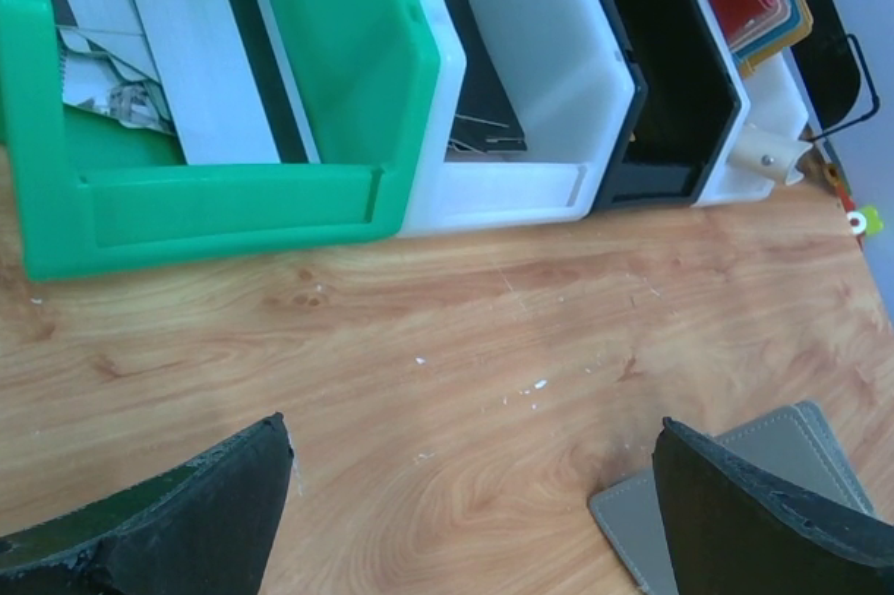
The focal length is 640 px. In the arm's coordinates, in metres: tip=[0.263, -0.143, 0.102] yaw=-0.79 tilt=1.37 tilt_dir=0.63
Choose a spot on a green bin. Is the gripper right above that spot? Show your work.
Green bin: pixel (123, 211)
Spot straight below the gripper: (309, 497)
Offset right in the picture ~ -0.079 m
Offset up in the picture ~ 0.057 m
Picture right, in the arm's axes = (cos(yaw), sin(yaw)) = (cos(-0.79), sin(-0.79)) = (0.704, -0.710)
Picture up, in the arm's axes = (-sin(yaw), cos(yaw)) = (0.710, 0.704)
Move = offset right * picture right + offset up * picture up = -0.079 * (0.704, -0.710) + 0.057 * (0.710, 0.704) = (-0.015, 0.096) m
Target = tip + move = (0.263, -0.143) + (-0.015, 0.096) = (0.248, -0.047) m
Distance to move = sqrt((-0.015)**2 + 0.096**2) = 0.097 m
Lined up (within 0.02 m)? 0.097 >= 0.02, so no
